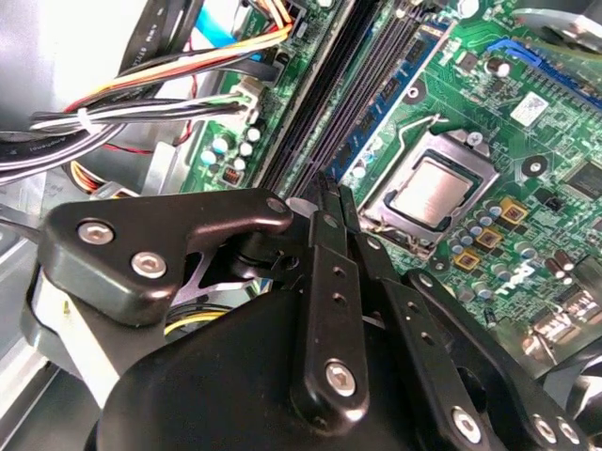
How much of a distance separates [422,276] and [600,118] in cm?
12.7

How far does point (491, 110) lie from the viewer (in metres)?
0.17

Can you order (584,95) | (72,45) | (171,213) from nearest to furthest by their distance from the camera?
(171,213) → (584,95) → (72,45)

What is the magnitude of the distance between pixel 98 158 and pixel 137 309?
181 mm

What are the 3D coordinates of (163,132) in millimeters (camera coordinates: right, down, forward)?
(-76, -51, 208)

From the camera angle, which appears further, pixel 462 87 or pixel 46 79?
pixel 46 79

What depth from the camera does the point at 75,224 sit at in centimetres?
7.5

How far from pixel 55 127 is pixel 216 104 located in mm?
59

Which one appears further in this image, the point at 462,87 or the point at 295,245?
the point at 462,87

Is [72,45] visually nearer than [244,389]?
No

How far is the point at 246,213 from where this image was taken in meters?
0.11

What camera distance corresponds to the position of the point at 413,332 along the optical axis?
8.6 centimetres

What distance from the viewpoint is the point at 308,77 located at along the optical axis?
16.7 cm

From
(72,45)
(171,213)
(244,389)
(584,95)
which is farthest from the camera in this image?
(72,45)

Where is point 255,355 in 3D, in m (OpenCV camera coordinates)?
(-0.008, 0.025, 0.071)

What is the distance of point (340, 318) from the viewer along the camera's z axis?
0.08 metres

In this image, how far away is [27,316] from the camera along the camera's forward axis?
0.279 ft

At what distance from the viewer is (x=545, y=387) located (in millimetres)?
190

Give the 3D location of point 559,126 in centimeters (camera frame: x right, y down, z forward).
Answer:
(12.3, -4.6, 17.5)

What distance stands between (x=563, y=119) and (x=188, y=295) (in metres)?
0.18

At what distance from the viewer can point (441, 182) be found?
0.19m

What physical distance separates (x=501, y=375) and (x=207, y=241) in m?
0.08

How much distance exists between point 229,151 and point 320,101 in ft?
0.18
